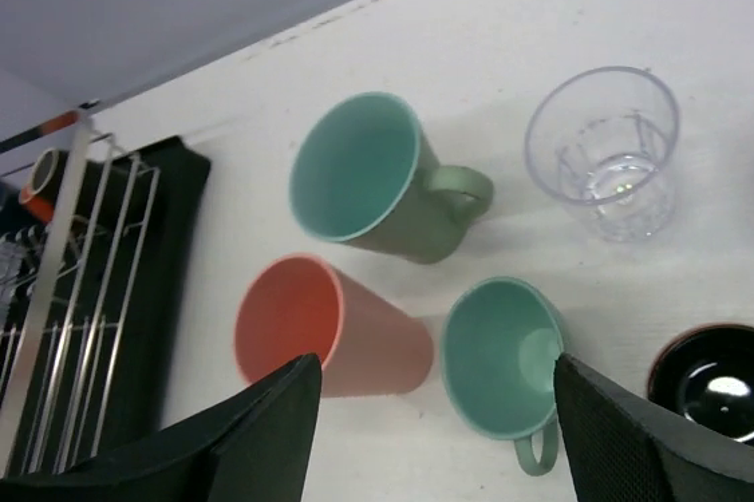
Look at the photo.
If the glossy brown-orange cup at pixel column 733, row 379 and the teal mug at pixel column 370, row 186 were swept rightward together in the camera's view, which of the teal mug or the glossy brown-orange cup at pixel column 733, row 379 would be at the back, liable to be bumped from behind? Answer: the teal mug
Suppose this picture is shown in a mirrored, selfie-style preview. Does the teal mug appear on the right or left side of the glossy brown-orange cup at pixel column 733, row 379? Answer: right
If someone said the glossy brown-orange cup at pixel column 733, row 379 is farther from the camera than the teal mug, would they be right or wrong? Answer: wrong
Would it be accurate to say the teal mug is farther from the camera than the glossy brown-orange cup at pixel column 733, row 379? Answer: yes
